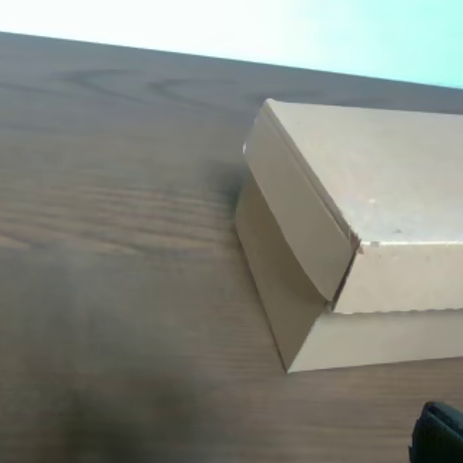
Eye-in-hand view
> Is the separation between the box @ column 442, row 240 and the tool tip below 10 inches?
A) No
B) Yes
B
